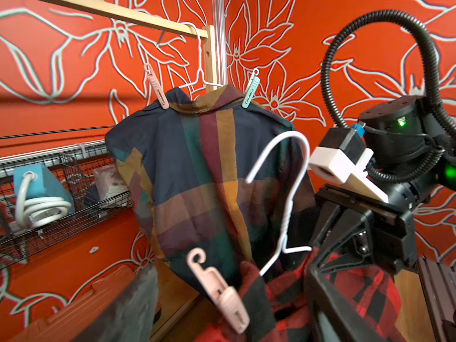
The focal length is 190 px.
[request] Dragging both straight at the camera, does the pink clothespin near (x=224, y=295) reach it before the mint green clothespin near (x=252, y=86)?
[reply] yes
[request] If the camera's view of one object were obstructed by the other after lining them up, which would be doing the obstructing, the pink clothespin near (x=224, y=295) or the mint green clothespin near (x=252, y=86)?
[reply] the pink clothespin
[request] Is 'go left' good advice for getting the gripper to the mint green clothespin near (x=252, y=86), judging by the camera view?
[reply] no
